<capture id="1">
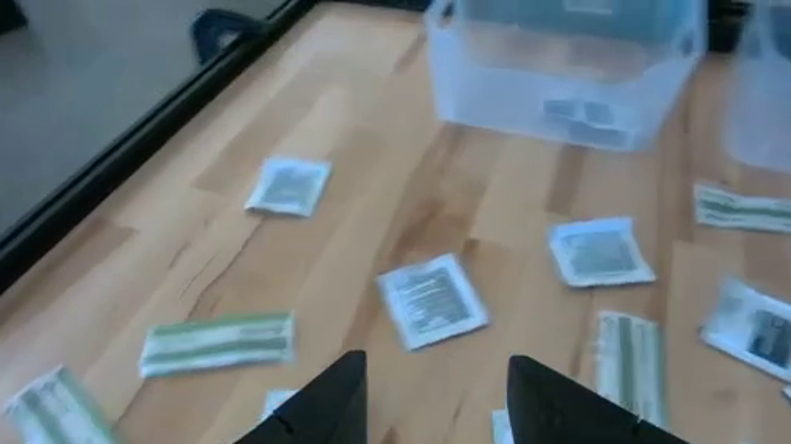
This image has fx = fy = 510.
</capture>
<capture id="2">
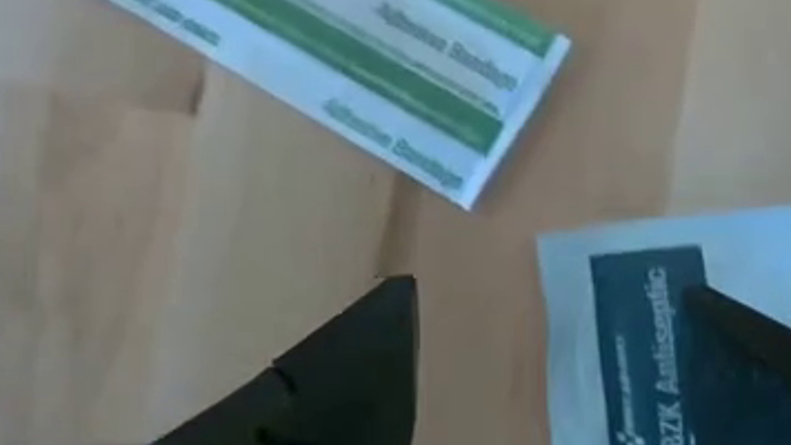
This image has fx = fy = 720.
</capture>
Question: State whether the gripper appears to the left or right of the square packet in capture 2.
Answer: Left

